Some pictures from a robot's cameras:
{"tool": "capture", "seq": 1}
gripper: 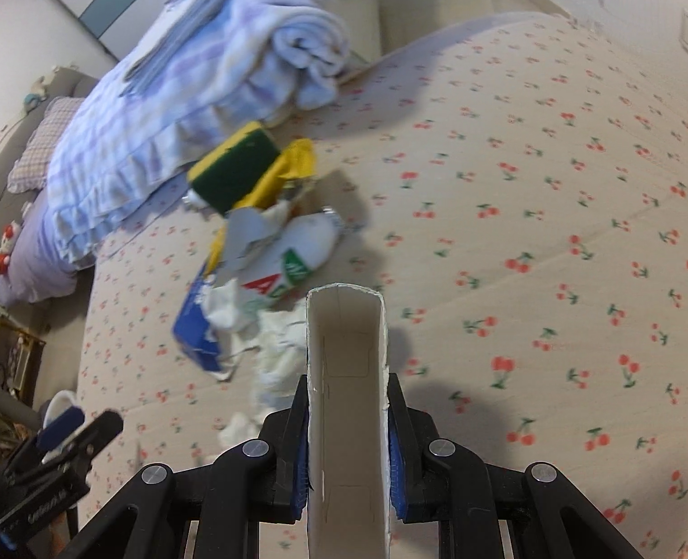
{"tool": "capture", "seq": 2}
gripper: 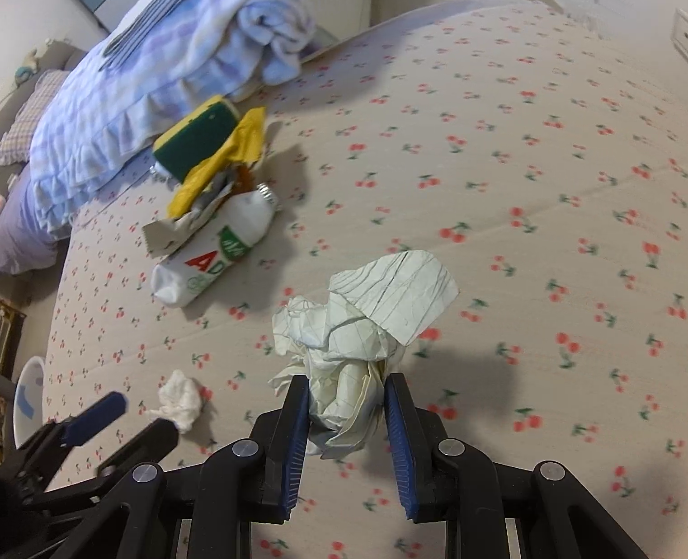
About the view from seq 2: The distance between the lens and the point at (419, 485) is 2.5 in.
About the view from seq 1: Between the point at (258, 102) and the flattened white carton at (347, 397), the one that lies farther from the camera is the point at (258, 102).
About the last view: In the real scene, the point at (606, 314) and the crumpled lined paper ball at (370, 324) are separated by 5.2 in, point to point.
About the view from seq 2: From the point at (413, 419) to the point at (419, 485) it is 1.0 in.
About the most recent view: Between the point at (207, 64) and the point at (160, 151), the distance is 3.9 in.
